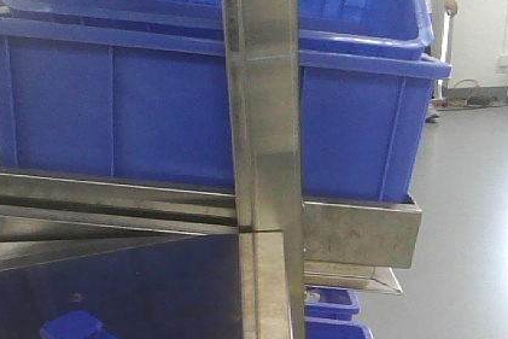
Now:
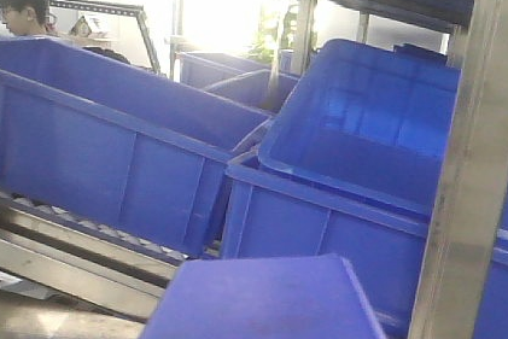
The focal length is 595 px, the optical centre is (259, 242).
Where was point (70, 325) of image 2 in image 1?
out of view
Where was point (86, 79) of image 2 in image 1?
out of view
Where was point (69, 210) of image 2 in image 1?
out of view
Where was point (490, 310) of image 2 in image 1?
[317, 127]
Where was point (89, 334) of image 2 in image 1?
out of view
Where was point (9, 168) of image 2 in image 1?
out of view
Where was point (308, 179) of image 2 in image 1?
[74, 15]
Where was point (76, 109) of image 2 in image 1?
out of view
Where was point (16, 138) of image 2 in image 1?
out of view
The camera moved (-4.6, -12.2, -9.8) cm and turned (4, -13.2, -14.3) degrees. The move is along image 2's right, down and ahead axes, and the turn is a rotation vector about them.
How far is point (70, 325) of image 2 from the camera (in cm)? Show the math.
In image 1: out of view, so can't triangulate
Depth by eye ≈ 72.0 cm
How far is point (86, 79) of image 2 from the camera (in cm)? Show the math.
In image 1: out of view, so can't triangulate
Depth by eye ≈ 104.5 cm
